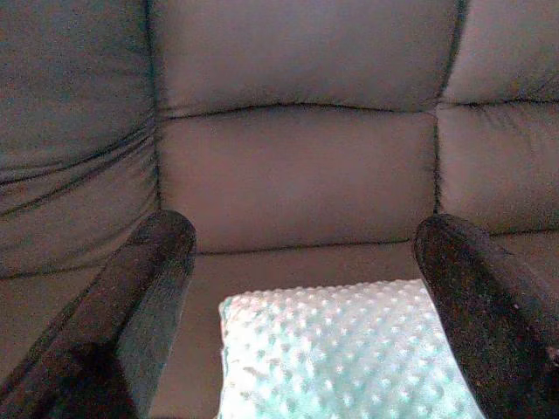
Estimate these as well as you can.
- How must the pillow at (360, 351) translate in the camera frame (left/right, up/down, forward/back) to arrive where the fabric at (280, 176) is? Measure in millimetres. Use signs: + is right and up and forward.
= [-80, +197, +258]
- With the gripper camera view in mind, would the fabric at (280, 176) be narrower than 140 millimeters? Return a boolean.
= False
